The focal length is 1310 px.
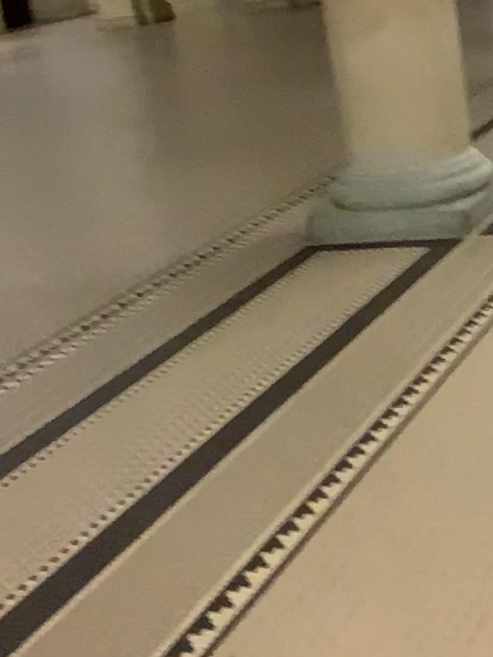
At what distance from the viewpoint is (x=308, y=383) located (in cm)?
383

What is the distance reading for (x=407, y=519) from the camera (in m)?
2.91

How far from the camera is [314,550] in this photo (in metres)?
2.86

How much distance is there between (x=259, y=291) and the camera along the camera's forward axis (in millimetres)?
4804

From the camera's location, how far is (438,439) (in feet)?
10.8

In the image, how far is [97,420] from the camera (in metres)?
3.86

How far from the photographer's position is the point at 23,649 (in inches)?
106
